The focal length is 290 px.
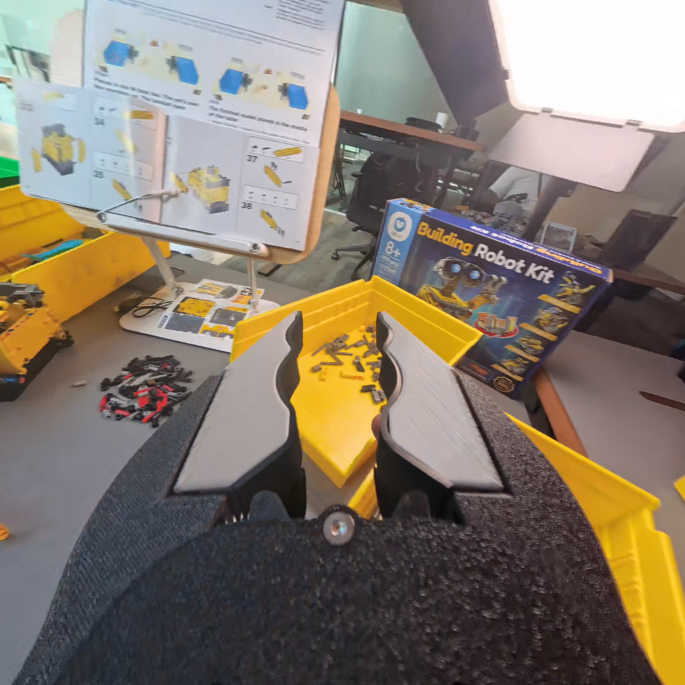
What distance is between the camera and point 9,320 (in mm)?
337

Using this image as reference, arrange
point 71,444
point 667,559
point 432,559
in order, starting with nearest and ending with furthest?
point 432,559
point 667,559
point 71,444

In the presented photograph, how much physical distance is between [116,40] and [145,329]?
1.149 ft

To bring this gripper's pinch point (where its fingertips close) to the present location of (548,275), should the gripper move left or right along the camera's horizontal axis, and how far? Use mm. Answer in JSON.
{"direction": "right", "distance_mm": 267}

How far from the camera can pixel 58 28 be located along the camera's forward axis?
329 mm

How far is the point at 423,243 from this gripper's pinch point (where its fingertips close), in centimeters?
36.2

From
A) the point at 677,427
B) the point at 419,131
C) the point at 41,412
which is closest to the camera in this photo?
the point at 41,412

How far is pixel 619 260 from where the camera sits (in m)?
1.538

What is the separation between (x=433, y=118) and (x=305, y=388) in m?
3.655

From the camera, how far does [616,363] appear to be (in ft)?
1.670

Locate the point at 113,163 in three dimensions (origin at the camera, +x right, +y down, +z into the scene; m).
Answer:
(-0.271, -0.212, 0.341)

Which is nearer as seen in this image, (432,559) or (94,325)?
(432,559)

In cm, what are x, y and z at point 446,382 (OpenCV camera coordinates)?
(3.3, 1.3, 9.0)

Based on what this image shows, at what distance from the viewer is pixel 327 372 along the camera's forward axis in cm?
44.4

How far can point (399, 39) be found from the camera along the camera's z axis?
2.752 meters

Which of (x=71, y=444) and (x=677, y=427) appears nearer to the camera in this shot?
(x=71, y=444)

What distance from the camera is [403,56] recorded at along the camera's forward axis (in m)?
2.807

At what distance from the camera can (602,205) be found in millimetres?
2770

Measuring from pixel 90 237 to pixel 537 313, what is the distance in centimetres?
81.8

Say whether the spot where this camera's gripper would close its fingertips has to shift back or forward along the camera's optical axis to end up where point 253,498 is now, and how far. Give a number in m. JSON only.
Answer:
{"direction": "back", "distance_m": 0.093}

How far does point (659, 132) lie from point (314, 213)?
0.411 metres

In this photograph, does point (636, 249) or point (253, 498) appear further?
point (636, 249)

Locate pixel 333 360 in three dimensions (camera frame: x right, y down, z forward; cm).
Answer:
(-1.4, 2.9, 47.2)

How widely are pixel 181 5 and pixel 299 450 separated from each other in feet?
1.681

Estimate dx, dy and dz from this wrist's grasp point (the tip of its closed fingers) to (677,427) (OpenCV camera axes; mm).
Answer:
(470, 134, 250)

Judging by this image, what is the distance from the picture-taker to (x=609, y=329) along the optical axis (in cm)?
243.4

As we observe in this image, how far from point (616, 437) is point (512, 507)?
1.457ft
